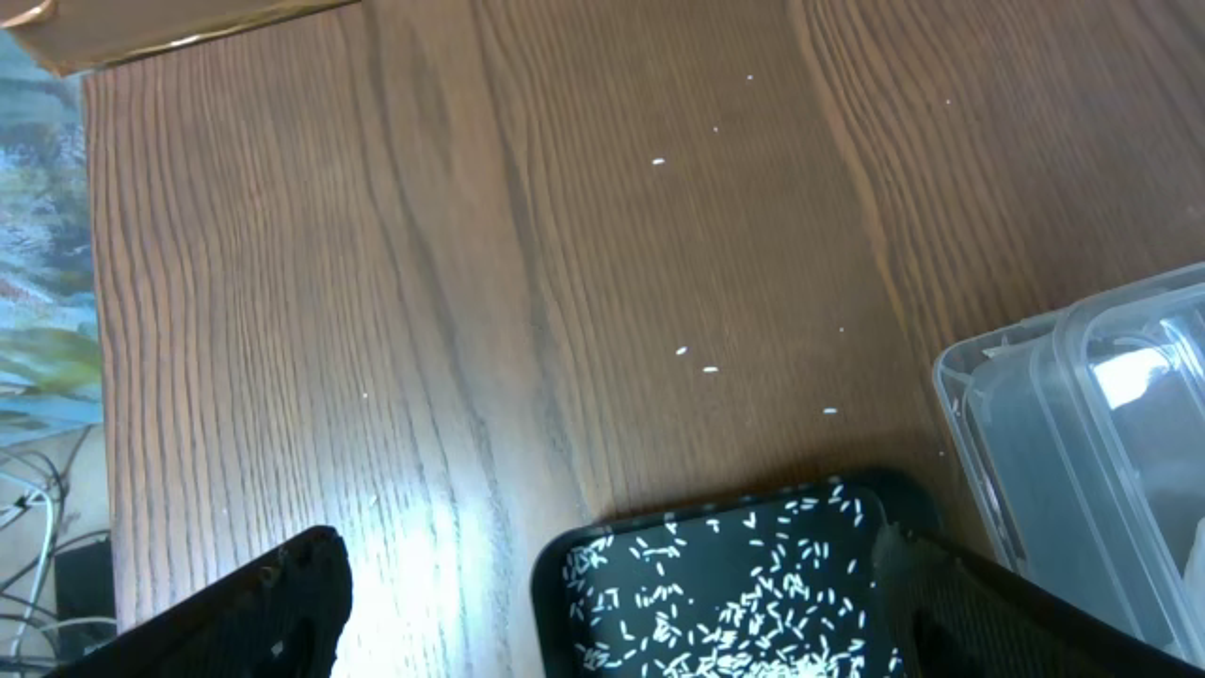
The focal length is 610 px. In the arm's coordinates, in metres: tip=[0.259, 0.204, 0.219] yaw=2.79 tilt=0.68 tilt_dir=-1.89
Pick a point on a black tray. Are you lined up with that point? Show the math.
Black tray: at (697, 539)
Spot straight below the gripper: (616, 500)
Error right in the image: about 0.041 m
Error up in the image: about -0.020 m
Image right, in the arm's axes = (cos(yaw), sin(yaw)) = (cos(2.79), sin(2.79)) = (-0.939, 0.344)
Image up, in the arm's axes = (-sin(yaw), cos(yaw)) = (-0.344, -0.939)
Move = error right * image right + error up * image up = 0.041 * (-0.939, 0.344) + (-0.020) * (-0.344, -0.939) = (-0.032, 0.033) m
Target = tip + move = (0.259, 0.204) + (-0.032, 0.033) = (0.227, 0.237) m
Length of the move = sqrt((-0.032)^2 + 0.033^2) = 0.046 m
Lined up (within 0.02 m)? 0.046 >= 0.02, so no
